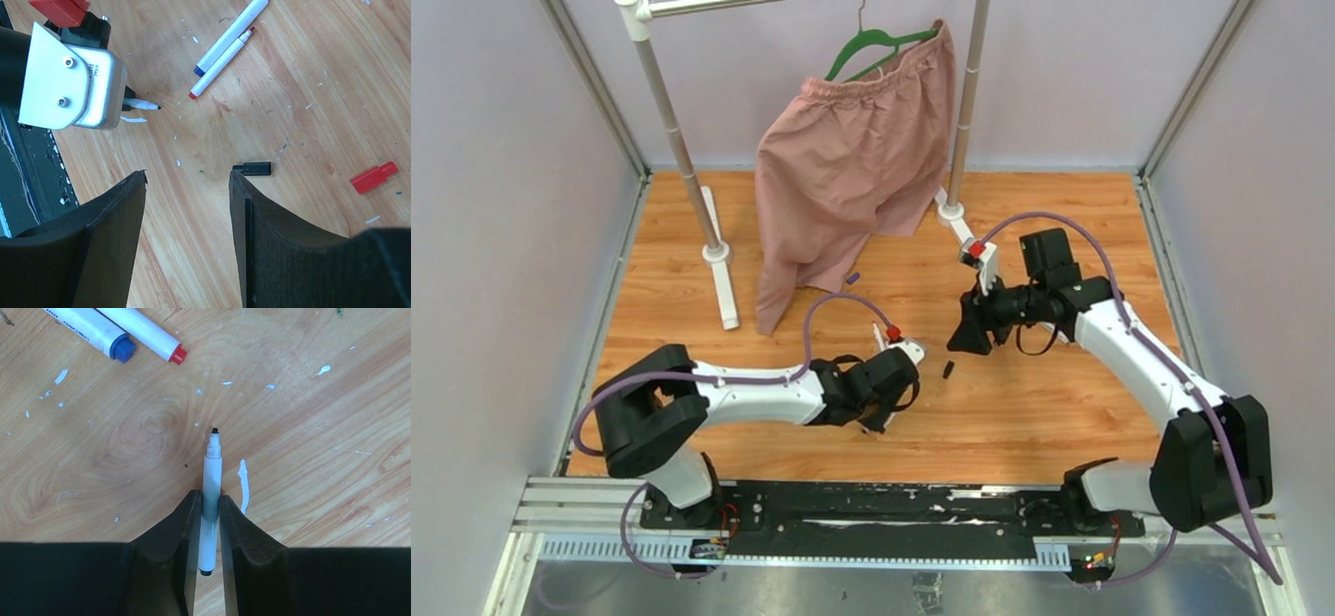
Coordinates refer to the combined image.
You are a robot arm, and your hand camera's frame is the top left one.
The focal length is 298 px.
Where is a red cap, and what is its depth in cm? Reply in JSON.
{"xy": [374, 177], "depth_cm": 22.8}
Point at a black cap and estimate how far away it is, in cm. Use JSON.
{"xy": [252, 168], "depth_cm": 26.2}
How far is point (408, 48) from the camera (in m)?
0.232
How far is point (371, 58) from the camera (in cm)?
24.1
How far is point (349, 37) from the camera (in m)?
0.247
